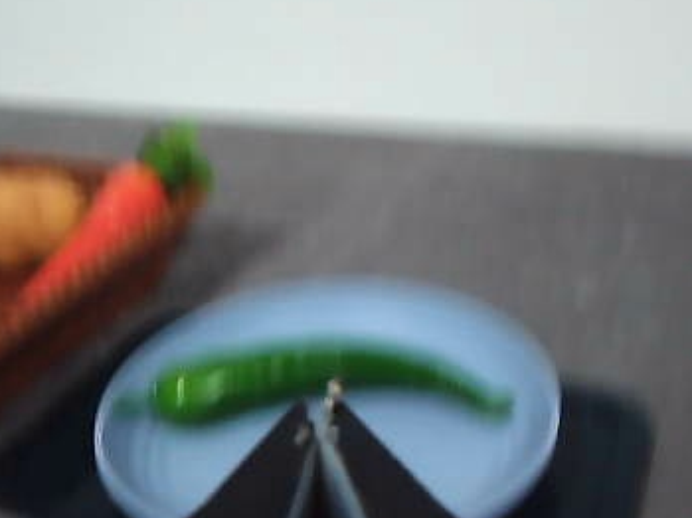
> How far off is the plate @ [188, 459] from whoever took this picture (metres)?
roughly 0.395 metres
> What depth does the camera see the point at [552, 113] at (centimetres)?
roughly 76.3 centimetres
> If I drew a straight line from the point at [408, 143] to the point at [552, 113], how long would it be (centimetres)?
roughly 12.4 centimetres
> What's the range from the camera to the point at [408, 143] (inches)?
roughly 30.7 inches
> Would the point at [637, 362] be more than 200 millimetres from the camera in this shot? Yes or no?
yes
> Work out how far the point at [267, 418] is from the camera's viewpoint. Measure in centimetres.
roughly 41.8 centimetres
